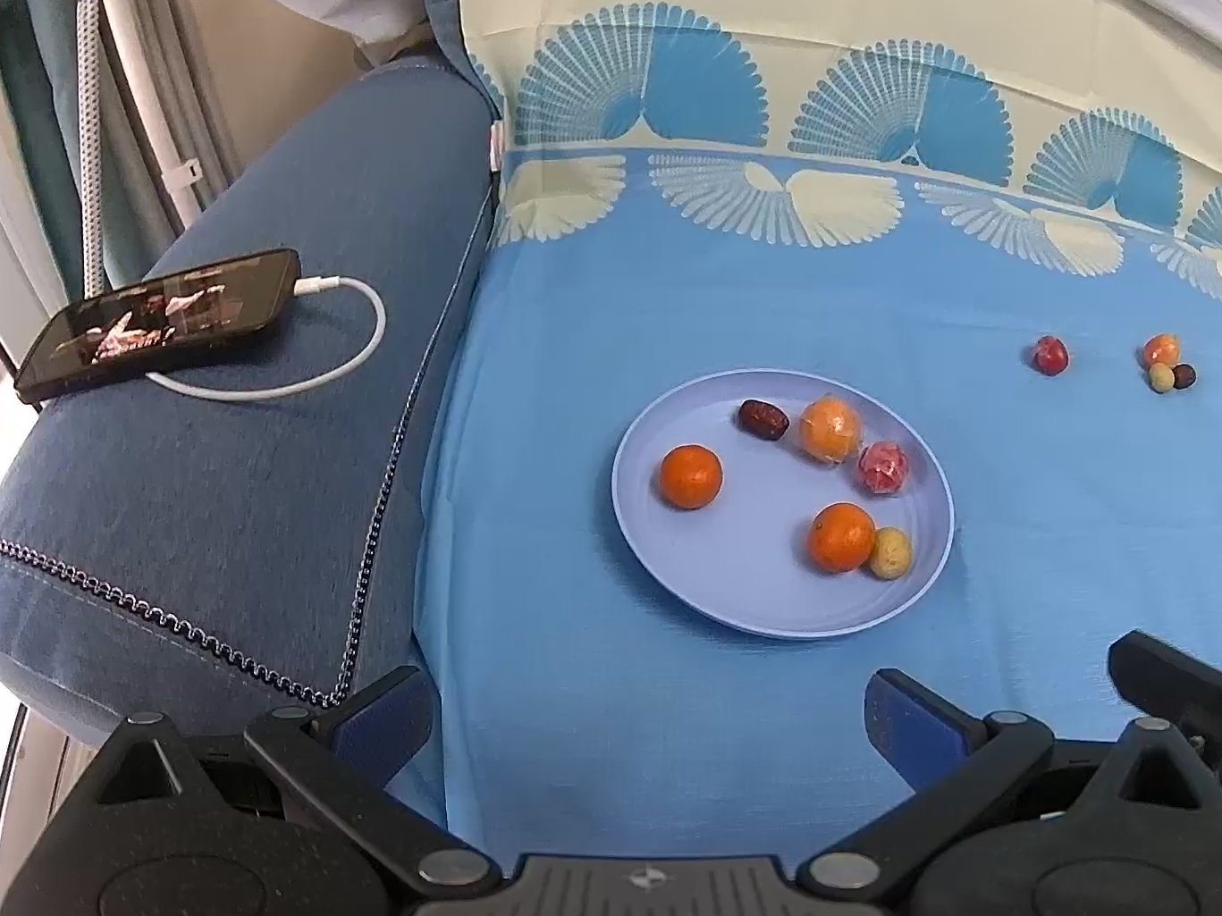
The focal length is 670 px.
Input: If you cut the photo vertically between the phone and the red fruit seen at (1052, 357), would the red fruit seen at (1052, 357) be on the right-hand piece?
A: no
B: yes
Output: B
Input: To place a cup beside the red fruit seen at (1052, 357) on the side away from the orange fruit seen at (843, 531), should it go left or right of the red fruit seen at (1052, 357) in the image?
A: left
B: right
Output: B
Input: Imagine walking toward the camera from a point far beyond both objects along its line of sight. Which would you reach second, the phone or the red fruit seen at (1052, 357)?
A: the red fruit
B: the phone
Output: B
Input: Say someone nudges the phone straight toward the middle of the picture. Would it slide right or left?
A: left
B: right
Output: B
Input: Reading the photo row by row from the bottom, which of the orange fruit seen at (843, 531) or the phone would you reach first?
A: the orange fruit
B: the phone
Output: A
